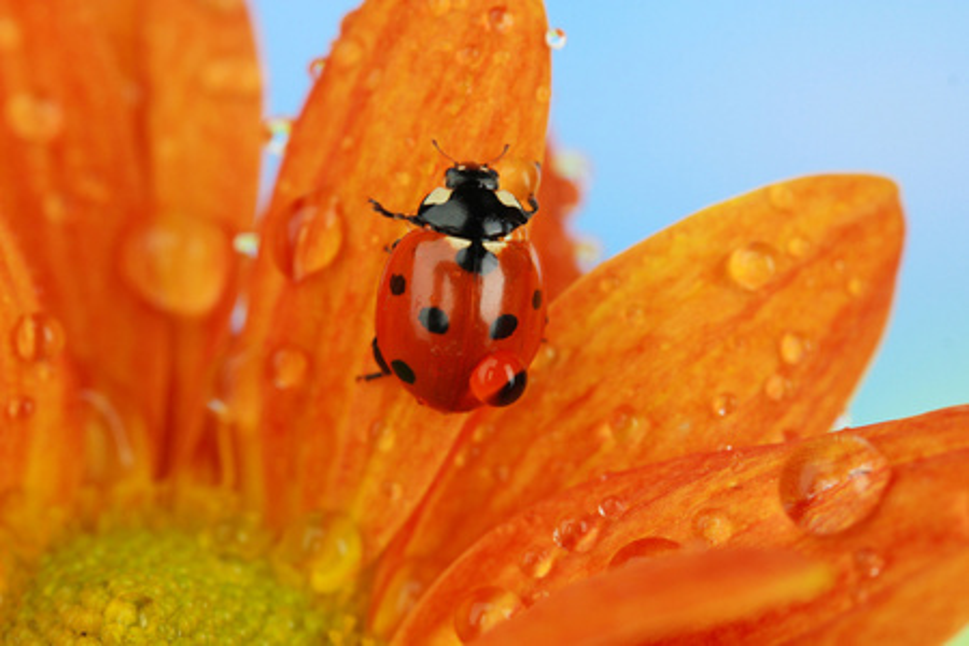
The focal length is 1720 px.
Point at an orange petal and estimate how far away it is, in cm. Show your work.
Pixel: (683, 349)
Edge pixels: (382, 578), (899, 216)
Size in the image = √((899 - 382)² + (578 - 216)²) = 631 px
Real size ≈ 2.1 cm
Depth = focal length × real size / size in the image = 1720 × 2.1 / 631 = 5.7 cm
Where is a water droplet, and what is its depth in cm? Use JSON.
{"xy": [834, 483], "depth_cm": 4.5}
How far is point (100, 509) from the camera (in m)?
0.06
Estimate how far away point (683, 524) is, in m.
0.05
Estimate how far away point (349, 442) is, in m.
0.06
